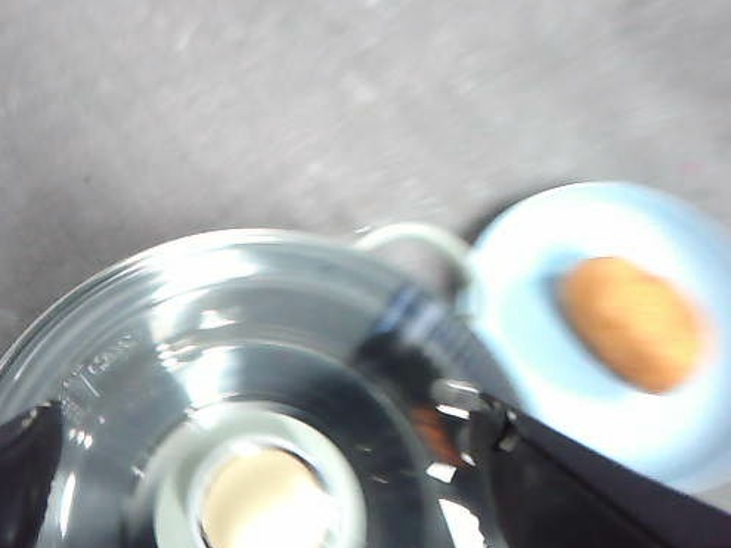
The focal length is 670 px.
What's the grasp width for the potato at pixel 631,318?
5.8 cm
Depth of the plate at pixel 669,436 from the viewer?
41.7 cm
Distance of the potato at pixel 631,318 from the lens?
39.0 cm
